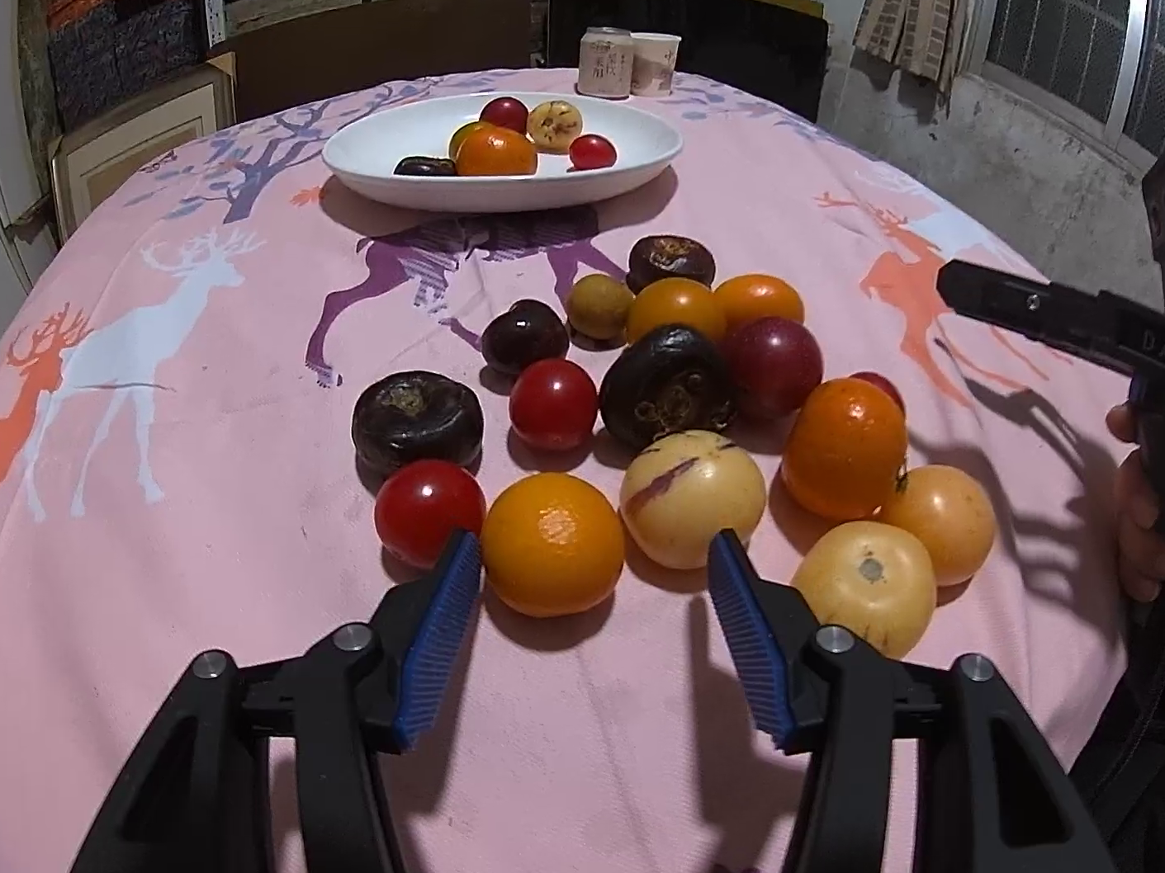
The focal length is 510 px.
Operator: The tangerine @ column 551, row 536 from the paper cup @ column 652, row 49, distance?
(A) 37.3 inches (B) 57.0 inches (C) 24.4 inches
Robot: (C) 24.4 inches
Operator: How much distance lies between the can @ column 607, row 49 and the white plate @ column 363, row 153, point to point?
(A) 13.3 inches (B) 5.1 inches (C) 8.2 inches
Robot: (A) 13.3 inches
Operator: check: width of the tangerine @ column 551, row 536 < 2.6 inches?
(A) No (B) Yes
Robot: (B) Yes
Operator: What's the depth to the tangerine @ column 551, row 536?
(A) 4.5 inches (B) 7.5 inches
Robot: (A) 4.5 inches
